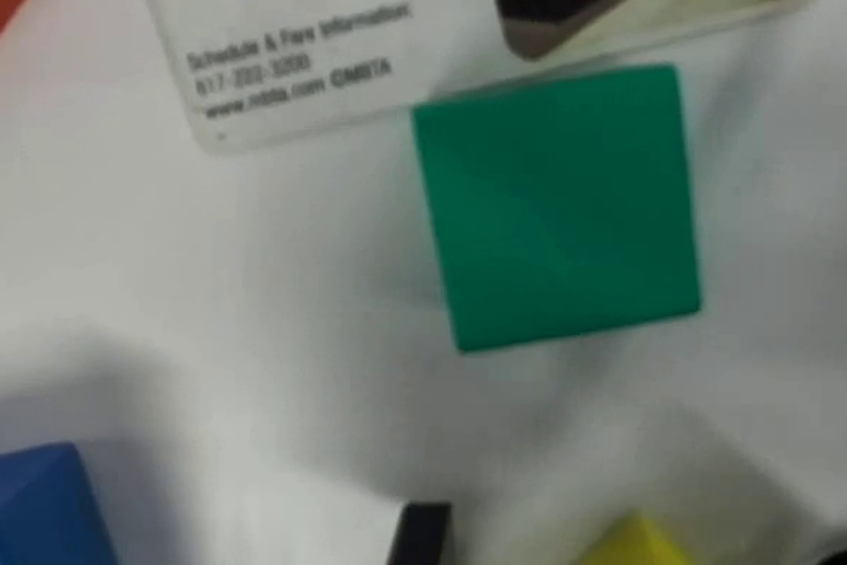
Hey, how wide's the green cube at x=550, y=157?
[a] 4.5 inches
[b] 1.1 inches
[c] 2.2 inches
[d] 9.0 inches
b
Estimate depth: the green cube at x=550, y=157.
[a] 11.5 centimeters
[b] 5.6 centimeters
a
